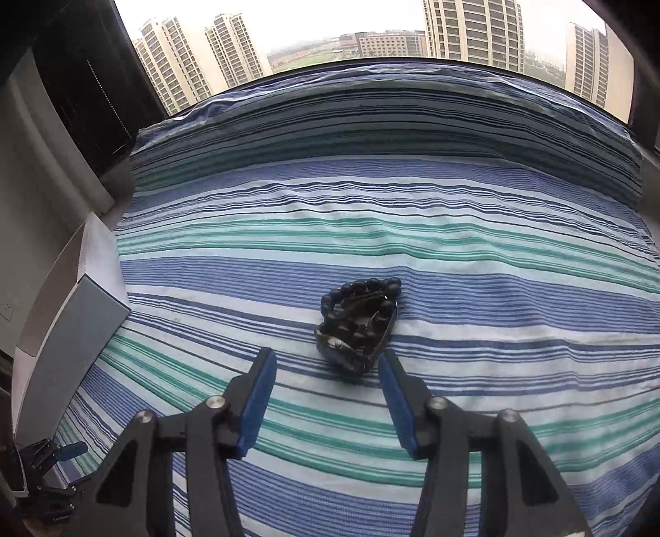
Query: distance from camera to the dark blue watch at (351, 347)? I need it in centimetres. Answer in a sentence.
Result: From the lens, the dark blue watch at (351, 347) is about 17.2 cm away.
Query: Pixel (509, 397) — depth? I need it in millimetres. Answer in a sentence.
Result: Seen from the camera, pixel (509, 397) lies at a depth of 147 mm.
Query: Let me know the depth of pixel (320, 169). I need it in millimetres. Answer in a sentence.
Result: Pixel (320, 169) lies at roughly 353 mm from the camera.
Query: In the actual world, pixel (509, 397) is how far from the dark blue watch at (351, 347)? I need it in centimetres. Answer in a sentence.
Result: A string stretched from pixel (509, 397) to the dark blue watch at (351, 347) would measure 13.8 cm.
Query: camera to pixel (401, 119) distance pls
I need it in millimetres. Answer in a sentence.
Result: The distance between the lens and pixel (401, 119) is 306 mm.
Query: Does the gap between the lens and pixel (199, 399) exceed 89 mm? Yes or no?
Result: yes
